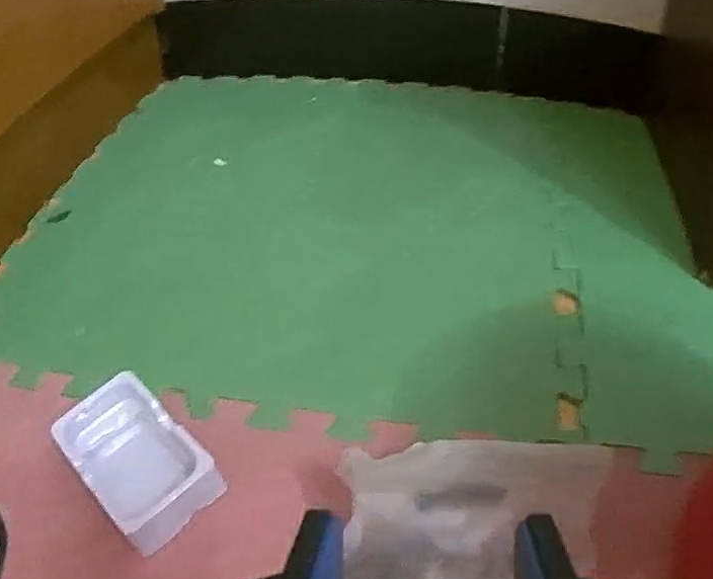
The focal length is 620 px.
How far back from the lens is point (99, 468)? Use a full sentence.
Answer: The distance from the camera to point (99, 468) comes out to 393 mm.
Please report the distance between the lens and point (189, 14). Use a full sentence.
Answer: Seen from the camera, point (189, 14) lies at a depth of 809 mm.
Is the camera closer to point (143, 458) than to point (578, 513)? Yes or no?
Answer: no
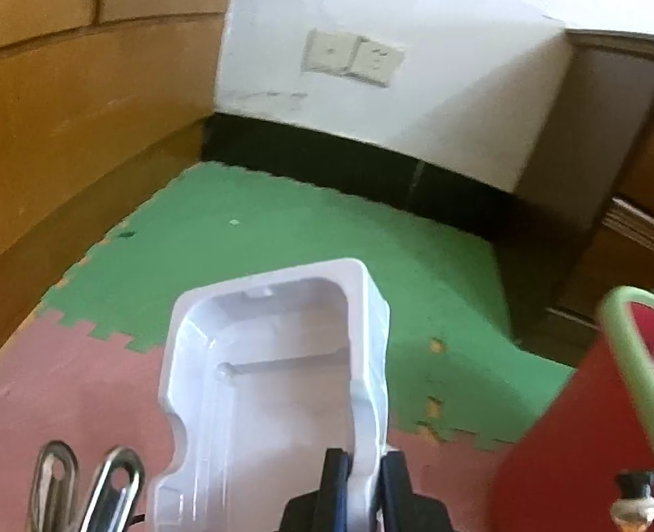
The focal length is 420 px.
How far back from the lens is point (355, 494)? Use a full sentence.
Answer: The distance from the camera to point (355, 494) comes out to 91 mm.
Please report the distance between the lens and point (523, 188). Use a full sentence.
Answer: Seen from the camera, point (523, 188) lies at a depth of 765 mm.
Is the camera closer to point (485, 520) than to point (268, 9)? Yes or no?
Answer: yes
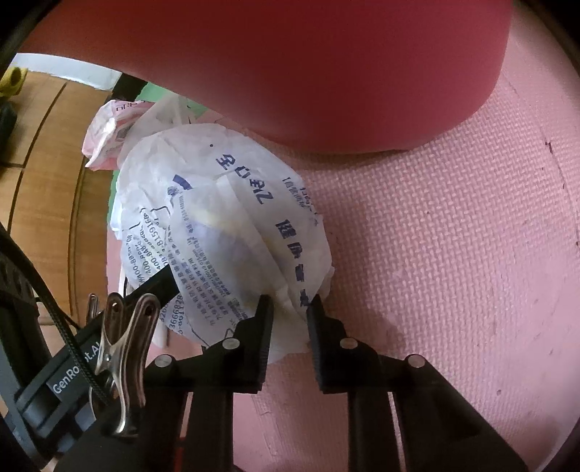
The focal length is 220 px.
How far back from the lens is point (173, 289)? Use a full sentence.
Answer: The distance from the camera to point (173, 289) comes out to 106 mm.
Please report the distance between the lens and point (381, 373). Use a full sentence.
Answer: Seen from the camera, point (381, 373) lies at a depth of 61 mm.
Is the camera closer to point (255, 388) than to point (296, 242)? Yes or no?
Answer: yes
